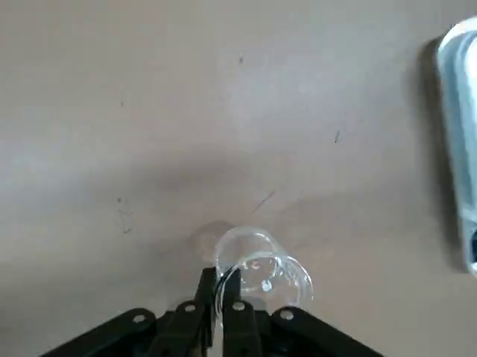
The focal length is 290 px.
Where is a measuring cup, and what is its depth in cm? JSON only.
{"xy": [287, 279], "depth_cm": 23.4}
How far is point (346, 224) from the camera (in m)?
0.251
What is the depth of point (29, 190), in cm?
25.1
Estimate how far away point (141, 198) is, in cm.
25.0
